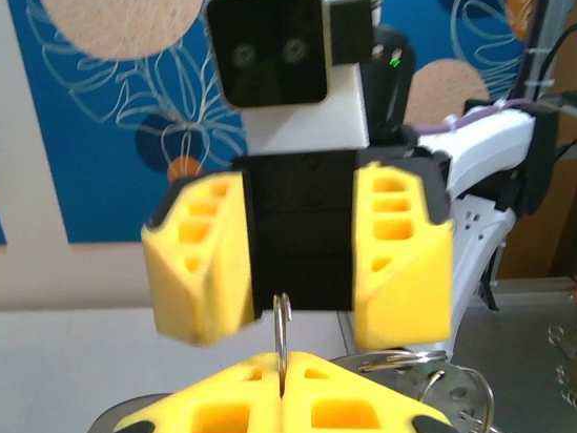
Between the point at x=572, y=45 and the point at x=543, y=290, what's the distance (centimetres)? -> I'd say 48.2 centimetres.
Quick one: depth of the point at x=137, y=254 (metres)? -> It's roughly 0.767 metres from the lens.
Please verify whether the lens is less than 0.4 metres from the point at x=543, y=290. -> No.
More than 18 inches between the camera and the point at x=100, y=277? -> Yes.
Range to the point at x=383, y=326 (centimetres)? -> Roughly 9.2 centimetres from the viewpoint.
